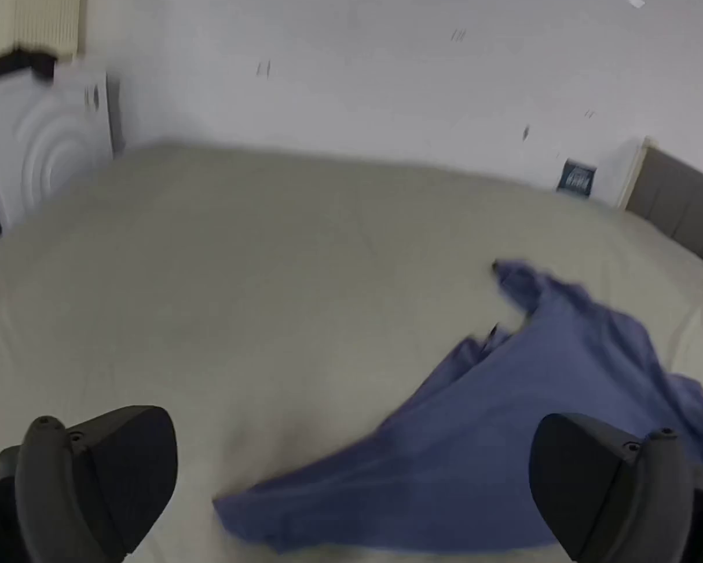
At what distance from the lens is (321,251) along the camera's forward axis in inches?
21.04

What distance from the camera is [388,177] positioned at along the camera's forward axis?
88.7 centimetres

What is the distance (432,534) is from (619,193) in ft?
5.216

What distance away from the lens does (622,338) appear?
414 mm

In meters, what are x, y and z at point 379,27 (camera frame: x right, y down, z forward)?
(0.085, -0.814, 0.846)

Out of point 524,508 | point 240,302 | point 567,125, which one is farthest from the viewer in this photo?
point 567,125

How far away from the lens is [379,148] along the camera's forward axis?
3.588ft

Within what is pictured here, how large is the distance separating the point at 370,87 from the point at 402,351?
934 millimetres

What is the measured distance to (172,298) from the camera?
1.327 ft

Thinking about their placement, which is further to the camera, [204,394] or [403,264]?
[403,264]

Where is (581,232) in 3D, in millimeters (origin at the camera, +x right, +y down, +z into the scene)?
(634, -126, 755)

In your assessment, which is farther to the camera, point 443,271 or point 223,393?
point 443,271

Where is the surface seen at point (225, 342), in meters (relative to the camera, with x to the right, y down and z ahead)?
(-0.146, 0.073, 0.362)

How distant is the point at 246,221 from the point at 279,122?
0.640 meters

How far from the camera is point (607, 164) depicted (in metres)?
1.067

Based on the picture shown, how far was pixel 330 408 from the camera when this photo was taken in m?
0.315

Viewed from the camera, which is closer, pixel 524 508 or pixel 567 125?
pixel 524 508

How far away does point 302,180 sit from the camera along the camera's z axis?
2.577 ft

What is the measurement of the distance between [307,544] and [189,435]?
0.478 ft

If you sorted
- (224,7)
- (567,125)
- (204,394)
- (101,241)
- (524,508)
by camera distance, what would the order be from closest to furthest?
(524,508) → (204,394) → (101,241) → (224,7) → (567,125)

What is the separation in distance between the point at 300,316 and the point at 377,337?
0.100 metres

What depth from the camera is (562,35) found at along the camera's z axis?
79.0 cm

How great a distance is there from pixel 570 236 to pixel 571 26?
32.67 inches
